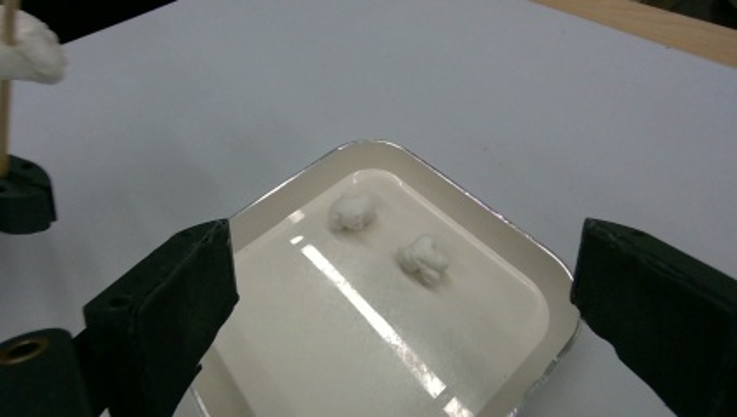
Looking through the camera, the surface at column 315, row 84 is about 292 millimetres away.
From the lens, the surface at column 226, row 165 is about 246 millimetres away.
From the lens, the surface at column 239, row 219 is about 198 millimetres away.
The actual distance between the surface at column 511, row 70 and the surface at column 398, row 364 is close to 227 millimetres.
